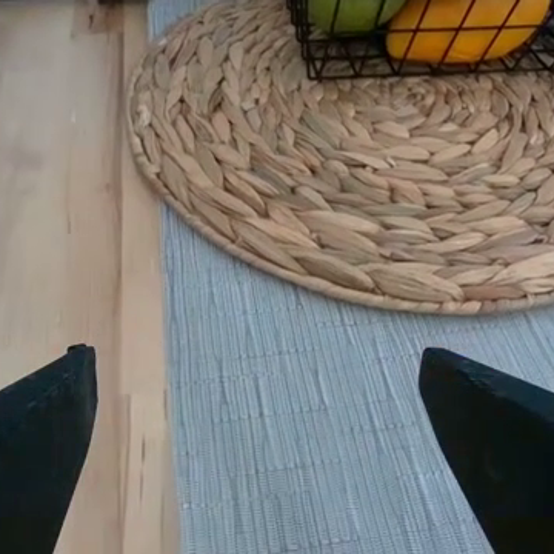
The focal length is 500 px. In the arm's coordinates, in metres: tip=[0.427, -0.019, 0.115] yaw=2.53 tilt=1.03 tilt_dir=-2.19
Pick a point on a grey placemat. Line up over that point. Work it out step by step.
Grey placemat: pixel (348, 416)
Spot straight below the gripper: (245, 509)
Offset right in the image ≈ 0.047 m
Offset up in the image ≈ 0.039 m
Image right, in the arm's axes = (cos(yaw), sin(yaw)) = (cos(2.53), sin(2.53)) = (-0.819, 0.574)
Image up, in the arm's axes = (-sin(yaw), cos(yaw)) = (-0.574, -0.819)
Move = offset right * image right + offset up * image up = 0.047 * (-0.819, 0.574) + 0.039 * (-0.574, -0.819) = (-0.061, -0.005) m
Goal = tip + move = (0.427, -0.019) + (-0.061, -0.005) = (0.366, -0.024) m
Distance to move = sqrt((-0.061)^2 + (-0.005)^2) = 0.061 m
Lined up before moving (within 0.02 m)? 0.061 >= 0.02, so no
